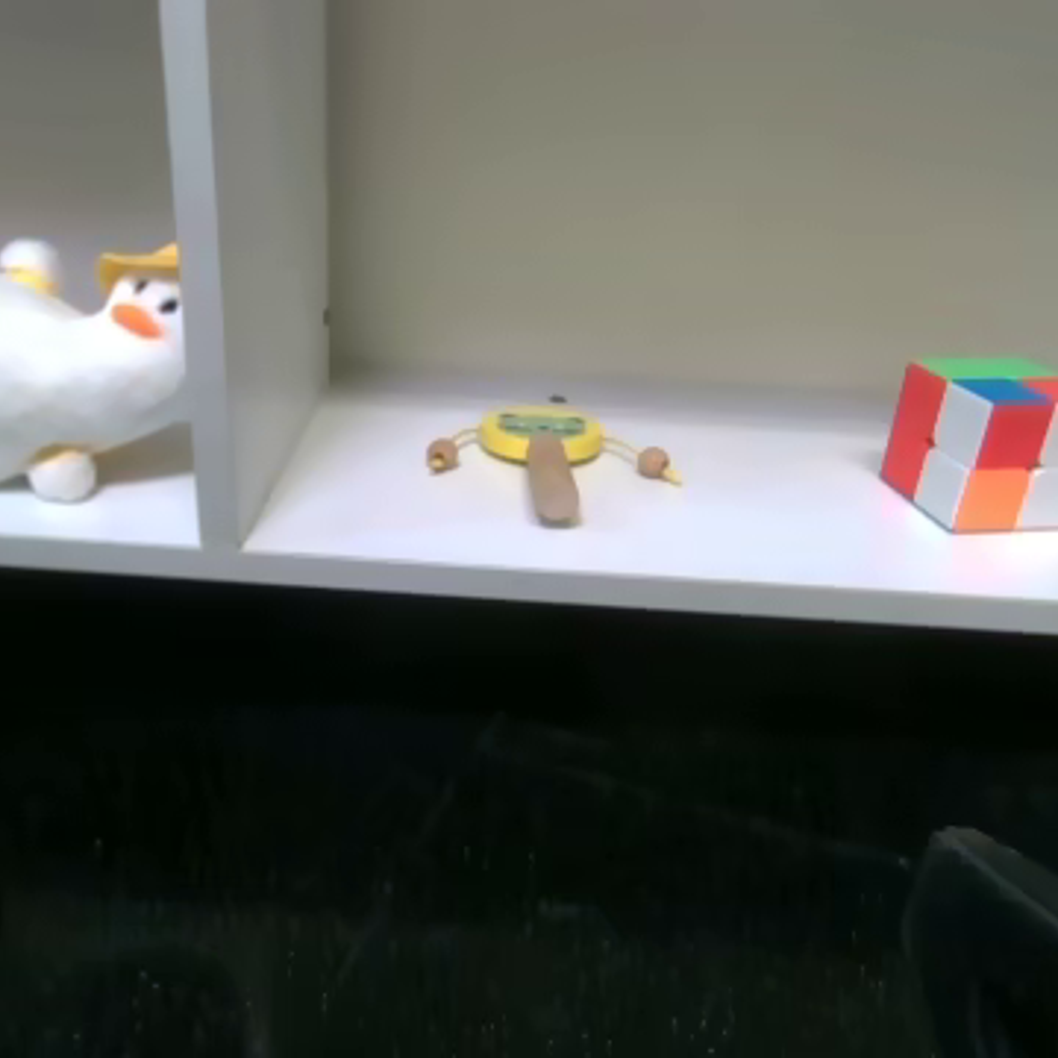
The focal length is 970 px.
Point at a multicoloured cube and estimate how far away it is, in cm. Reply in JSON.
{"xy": [1003, 427], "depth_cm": 32.9}
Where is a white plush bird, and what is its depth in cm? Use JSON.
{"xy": [24, 383], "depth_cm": 31.6}
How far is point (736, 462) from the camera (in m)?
0.400
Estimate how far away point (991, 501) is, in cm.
34.5
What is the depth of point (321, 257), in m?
0.427
